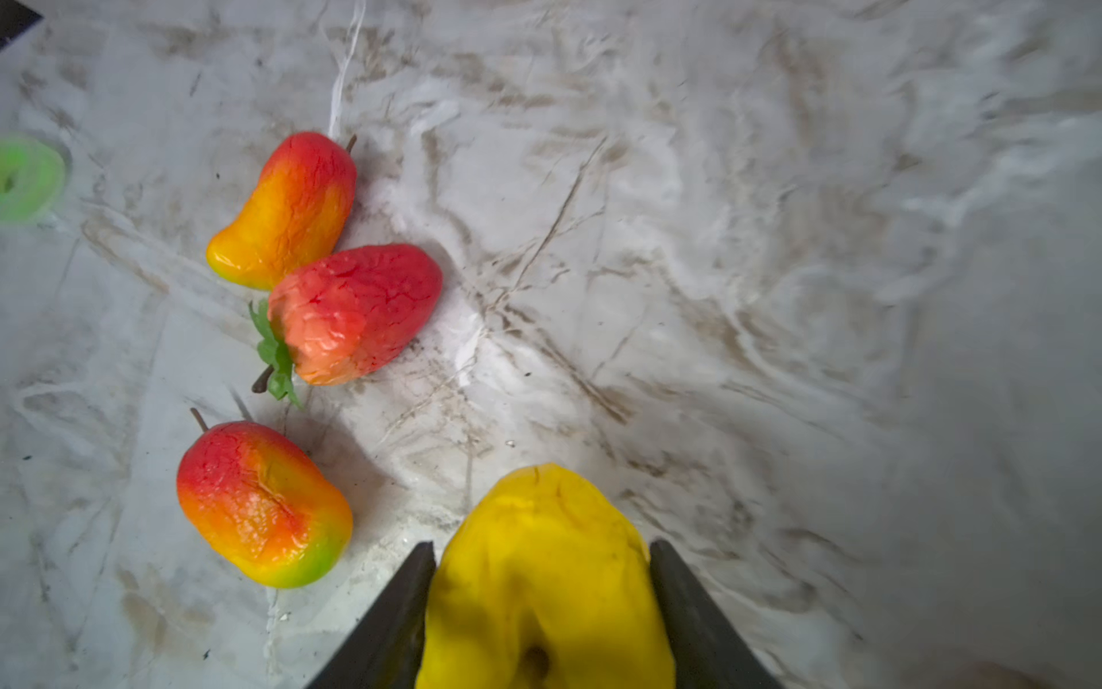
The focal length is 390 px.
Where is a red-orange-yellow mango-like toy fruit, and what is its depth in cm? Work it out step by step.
Position in the image: (265, 506)
Edges: (195, 442), (331, 568)
Apparent size = √((331 − 195)² + (568 − 442)²) = 185 px
Physical size ≈ 7.6 cm
Distance from the camera = focal length × physical size / apparent size = 390 × 7.6 / 185 = 16.0 cm
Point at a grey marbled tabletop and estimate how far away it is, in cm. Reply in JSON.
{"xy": [775, 298], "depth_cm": 18.2}
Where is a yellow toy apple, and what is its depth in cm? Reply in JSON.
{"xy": [546, 596], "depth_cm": 7.6}
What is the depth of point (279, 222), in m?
0.17
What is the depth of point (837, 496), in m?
0.16
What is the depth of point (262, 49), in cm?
24.1
